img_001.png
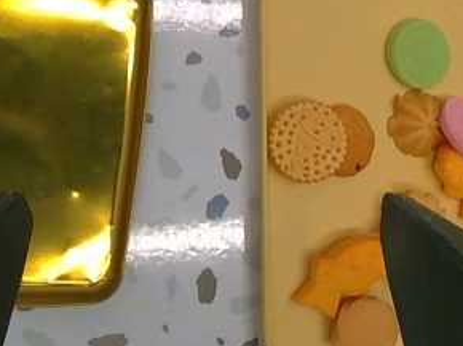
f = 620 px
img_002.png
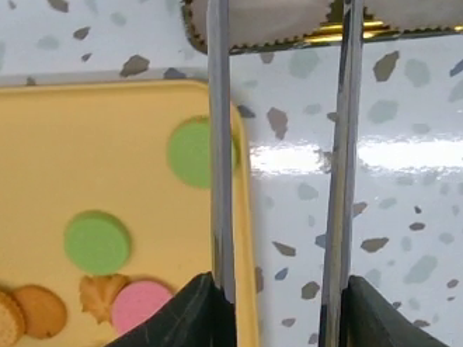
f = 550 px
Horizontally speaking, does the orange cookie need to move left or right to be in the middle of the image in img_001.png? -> left
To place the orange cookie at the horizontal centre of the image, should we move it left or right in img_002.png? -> right
